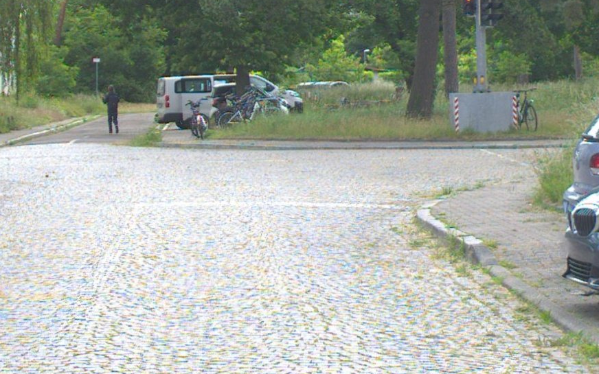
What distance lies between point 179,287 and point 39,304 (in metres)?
1.25

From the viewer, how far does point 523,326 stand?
49.4 feet

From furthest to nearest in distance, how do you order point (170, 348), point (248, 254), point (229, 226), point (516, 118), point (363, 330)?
point (516, 118)
point (229, 226)
point (248, 254)
point (363, 330)
point (170, 348)

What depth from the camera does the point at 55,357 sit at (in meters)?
12.8

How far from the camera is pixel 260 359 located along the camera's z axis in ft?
41.7

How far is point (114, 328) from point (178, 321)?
1.99 ft

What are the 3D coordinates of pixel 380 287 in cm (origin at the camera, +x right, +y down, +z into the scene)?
(58, 72, 1694)

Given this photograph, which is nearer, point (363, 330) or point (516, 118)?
point (363, 330)

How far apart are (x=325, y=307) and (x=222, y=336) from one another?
5.88 feet

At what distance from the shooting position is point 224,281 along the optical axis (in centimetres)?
1763

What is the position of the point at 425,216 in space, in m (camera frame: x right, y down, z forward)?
(1.40, 0.32, 26.14)

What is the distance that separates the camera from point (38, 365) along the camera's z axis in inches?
494

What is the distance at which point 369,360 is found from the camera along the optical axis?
12.7 meters

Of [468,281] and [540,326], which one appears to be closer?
[540,326]

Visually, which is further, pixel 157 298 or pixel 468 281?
pixel 468 281

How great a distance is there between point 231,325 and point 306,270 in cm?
420

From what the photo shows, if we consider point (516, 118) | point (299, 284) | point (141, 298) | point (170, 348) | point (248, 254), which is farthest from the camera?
point (516, 118)

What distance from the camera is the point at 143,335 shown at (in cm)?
1391

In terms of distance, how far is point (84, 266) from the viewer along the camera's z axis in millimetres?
19160

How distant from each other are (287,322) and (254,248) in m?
6.47

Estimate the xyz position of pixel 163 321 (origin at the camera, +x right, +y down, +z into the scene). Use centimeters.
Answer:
(-86, 84, 1483)

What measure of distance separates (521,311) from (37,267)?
499 centimetres

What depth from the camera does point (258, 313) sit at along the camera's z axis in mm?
15277
